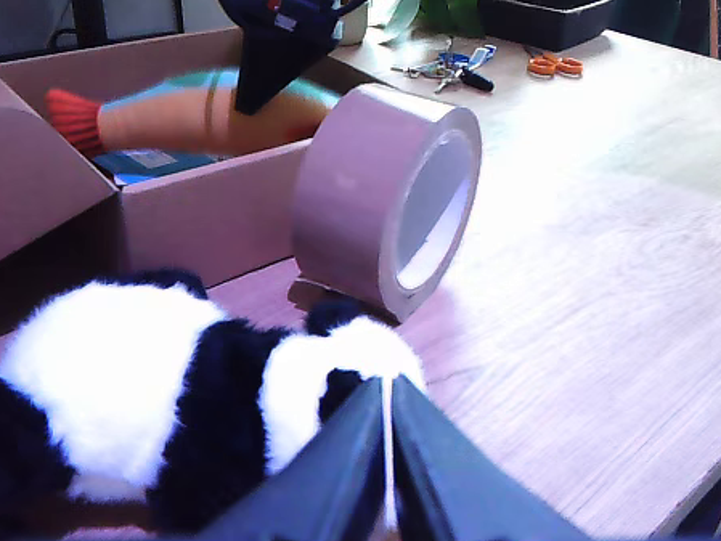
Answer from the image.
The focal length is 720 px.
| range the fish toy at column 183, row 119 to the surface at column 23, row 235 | 160 millimetres. |
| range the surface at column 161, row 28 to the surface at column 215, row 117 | 344 millimetres. |
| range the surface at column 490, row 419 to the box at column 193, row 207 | 171 millimetres. |
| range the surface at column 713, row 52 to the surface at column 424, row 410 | 1149 millimetres. |
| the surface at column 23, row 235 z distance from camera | 306 millimetres. |
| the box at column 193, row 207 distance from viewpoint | 353 millimetres. |
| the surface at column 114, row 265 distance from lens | 357 millimetres. |
